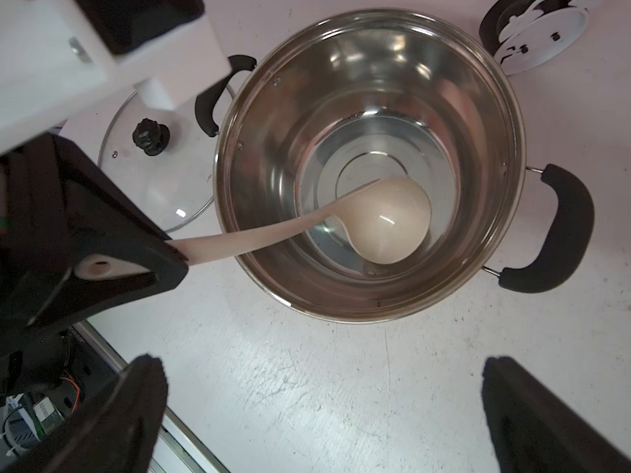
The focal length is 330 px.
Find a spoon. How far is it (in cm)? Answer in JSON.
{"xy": [383, 214], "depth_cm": 33.5}
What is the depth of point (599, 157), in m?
0.331
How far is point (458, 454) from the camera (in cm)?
29.6
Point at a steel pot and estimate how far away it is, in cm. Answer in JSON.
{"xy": [380, 94], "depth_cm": 37.9}
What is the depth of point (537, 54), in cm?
35.2
